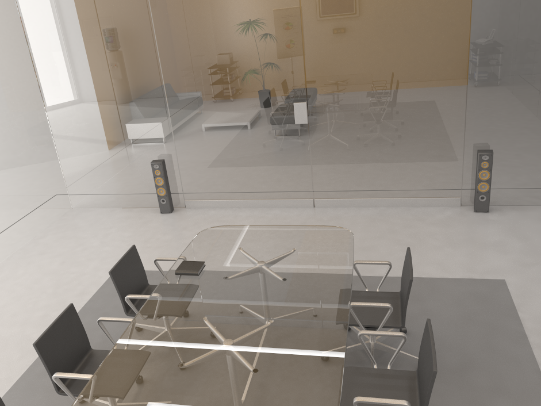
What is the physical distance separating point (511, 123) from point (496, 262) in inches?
64.5

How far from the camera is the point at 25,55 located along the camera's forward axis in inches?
245

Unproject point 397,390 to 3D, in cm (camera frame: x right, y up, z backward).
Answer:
(72, -106, -291)

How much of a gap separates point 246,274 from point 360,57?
3.03m

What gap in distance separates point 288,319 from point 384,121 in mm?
3316

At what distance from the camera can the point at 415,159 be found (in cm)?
586

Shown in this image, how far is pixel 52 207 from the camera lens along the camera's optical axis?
22.0 ft

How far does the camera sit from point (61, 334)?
3.23 metres

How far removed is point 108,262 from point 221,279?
2405 millimetres

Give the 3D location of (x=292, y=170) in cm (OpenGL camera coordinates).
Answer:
(27, 40, -622)

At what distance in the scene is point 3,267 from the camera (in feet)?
18.7

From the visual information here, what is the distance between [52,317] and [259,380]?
2818mm

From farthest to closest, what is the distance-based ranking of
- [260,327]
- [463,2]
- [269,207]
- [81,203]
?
[81,203]
[269,207]
[463,2]
[260,327]

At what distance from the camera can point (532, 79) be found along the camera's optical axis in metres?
5.29

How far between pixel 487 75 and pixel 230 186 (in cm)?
319

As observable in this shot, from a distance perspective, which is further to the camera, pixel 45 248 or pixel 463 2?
pixel 45 248

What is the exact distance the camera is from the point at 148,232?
616 centimetres

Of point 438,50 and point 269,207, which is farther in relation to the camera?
point 269,207

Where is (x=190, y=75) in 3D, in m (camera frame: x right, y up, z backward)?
(-0.95, 1.50, -5.98)

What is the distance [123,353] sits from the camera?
297 centimetres

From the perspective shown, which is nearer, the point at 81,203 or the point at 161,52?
the point at 161,52

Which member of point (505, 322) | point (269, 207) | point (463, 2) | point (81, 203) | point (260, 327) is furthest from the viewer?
point (81, 203)

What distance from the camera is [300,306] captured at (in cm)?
323
